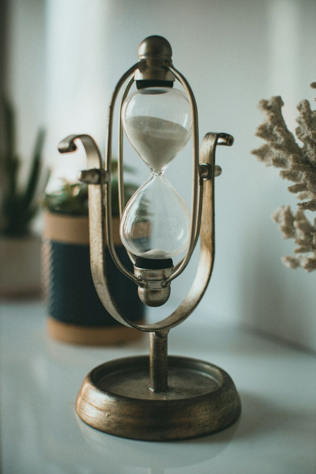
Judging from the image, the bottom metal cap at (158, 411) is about 10 cm long.
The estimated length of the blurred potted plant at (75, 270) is 14 cm.
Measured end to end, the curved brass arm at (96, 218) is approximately 12 cm.
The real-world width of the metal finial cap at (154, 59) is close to 2 cm.
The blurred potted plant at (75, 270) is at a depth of 65 cm.
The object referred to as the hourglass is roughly 25 cm long.
